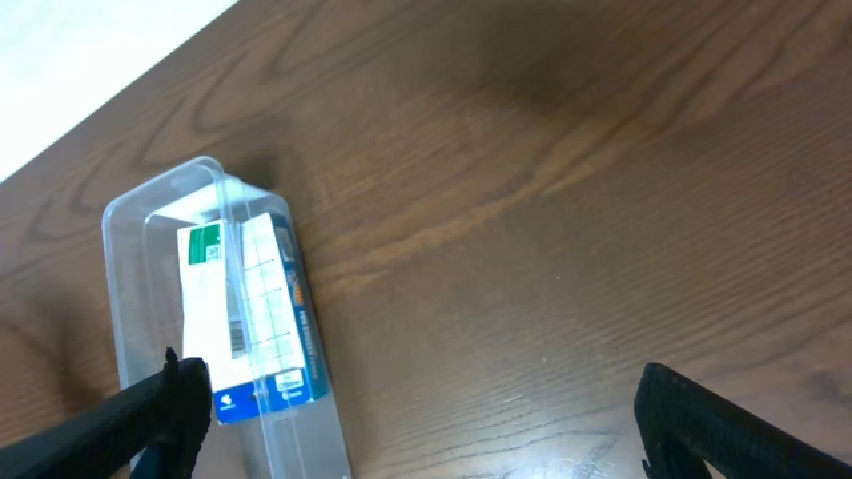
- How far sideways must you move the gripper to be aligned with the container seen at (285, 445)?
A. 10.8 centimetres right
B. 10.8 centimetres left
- B
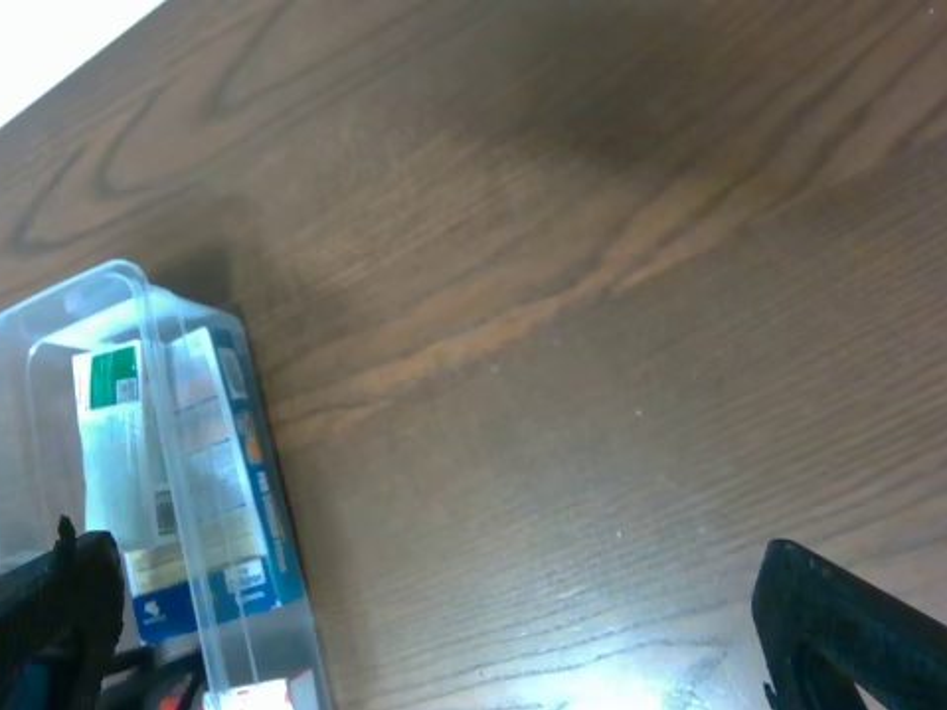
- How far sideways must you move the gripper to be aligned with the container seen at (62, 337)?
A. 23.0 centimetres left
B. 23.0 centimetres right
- A
